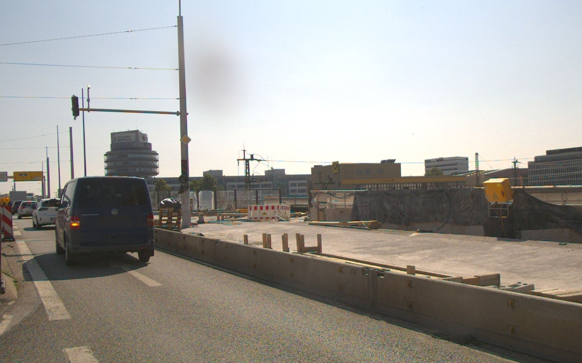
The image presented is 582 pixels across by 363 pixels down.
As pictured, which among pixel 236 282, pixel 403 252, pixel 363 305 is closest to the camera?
pixel 363 305

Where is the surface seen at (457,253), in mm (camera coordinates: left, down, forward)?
(-4029, 1663, 13321)

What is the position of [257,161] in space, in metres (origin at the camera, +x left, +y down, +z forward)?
(3.60, -2.04, 60.87)

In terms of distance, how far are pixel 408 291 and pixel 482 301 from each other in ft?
3.77

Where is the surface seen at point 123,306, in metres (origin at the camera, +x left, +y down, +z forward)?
(2.41, 1.71, 8.09)

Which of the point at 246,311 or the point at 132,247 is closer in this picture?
the point at 246,311

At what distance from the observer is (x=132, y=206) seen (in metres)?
12.1

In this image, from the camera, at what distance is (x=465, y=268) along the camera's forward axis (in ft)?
37.2

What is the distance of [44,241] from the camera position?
830 inches

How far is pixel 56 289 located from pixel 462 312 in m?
6.95

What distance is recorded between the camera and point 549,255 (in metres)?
12.1

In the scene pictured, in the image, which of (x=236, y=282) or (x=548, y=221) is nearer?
(x=236, y=282)

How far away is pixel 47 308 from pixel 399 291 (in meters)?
4.95

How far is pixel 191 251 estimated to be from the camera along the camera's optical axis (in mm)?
14149

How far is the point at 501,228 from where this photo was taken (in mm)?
17339

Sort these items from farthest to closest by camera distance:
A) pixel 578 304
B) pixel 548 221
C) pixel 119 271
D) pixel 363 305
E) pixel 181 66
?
pixel 181 66
pixel 548 221
pixel 119 271
pixel 363 305
pixel 578 304

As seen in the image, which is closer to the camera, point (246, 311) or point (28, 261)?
point (246, 311)

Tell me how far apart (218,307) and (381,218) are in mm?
15626

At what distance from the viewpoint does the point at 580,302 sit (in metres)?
5.41

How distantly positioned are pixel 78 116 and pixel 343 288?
2062cm

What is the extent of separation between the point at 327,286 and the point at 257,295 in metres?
1.12

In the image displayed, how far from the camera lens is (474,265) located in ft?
37.6

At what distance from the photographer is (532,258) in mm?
11931
